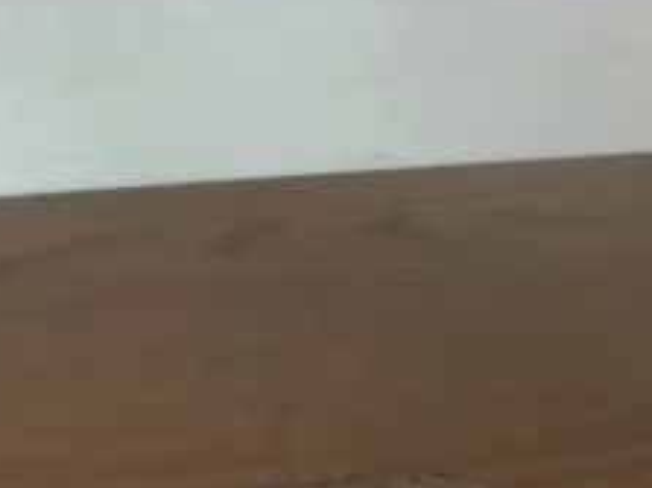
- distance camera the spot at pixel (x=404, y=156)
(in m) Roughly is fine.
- 0.61 meters.
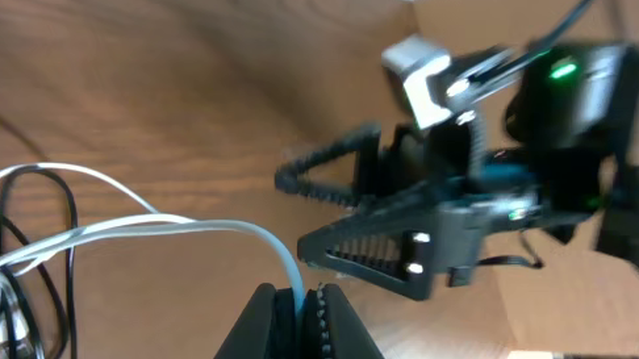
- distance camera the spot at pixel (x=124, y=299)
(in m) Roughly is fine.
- 0.37 meters.
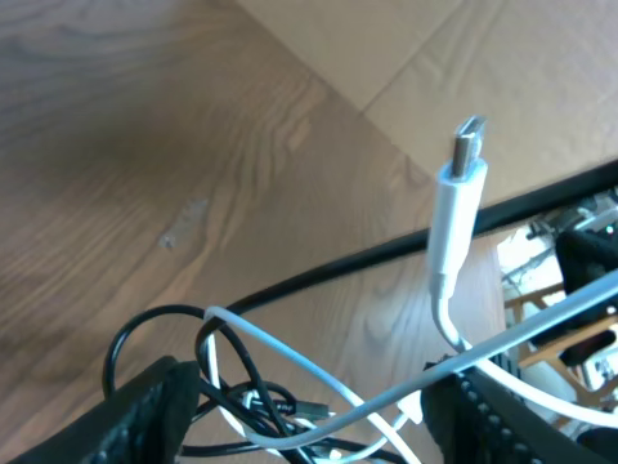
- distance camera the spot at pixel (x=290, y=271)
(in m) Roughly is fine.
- 0.46 meters.
